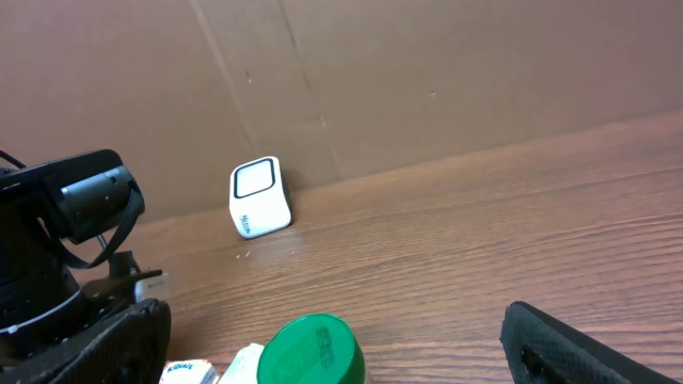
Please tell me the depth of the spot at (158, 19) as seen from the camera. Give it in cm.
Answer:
57.7 cm
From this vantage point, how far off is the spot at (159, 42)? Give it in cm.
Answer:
59.6 cm
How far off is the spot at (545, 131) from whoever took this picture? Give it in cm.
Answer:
56.1 cm
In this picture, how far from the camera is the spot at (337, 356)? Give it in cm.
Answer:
21.2 cm
